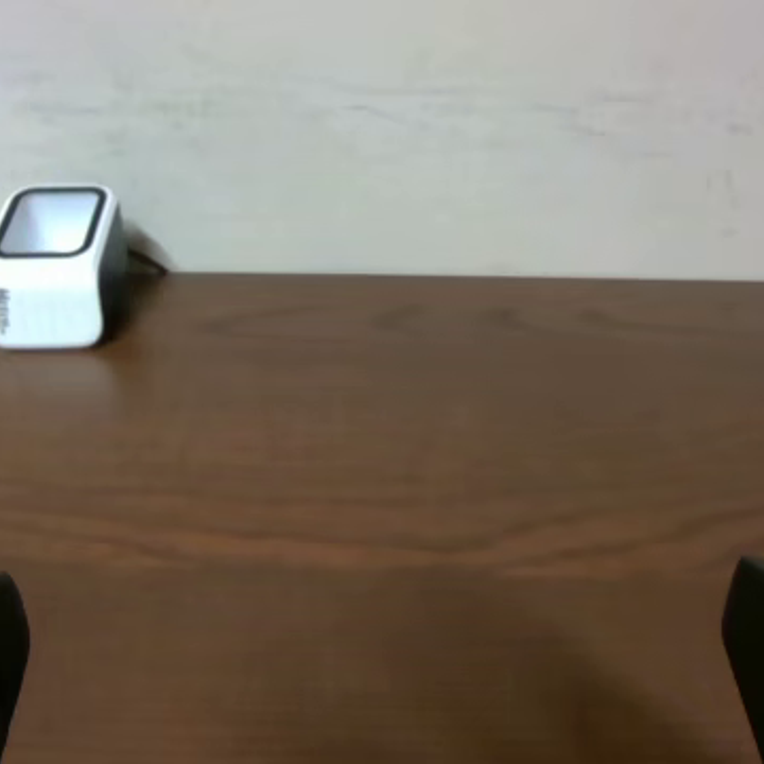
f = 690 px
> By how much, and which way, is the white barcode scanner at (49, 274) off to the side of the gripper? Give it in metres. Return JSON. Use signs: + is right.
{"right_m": -0.215}
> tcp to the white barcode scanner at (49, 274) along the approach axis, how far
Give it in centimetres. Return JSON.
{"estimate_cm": 38.1}
